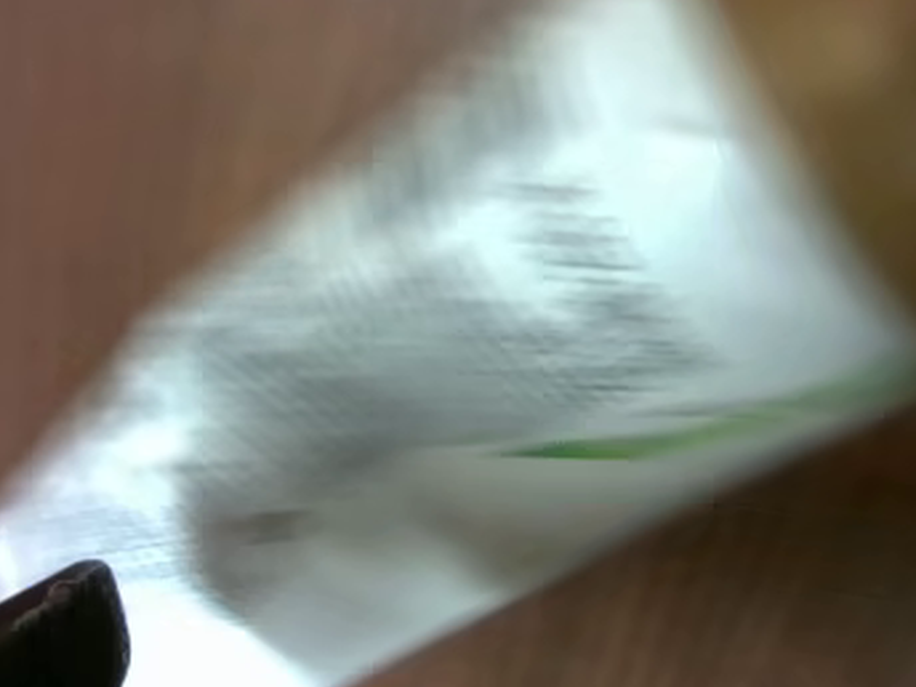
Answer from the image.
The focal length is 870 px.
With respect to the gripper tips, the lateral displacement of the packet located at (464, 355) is 11 millimetres left.
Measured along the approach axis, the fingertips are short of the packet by 49 millimetres.
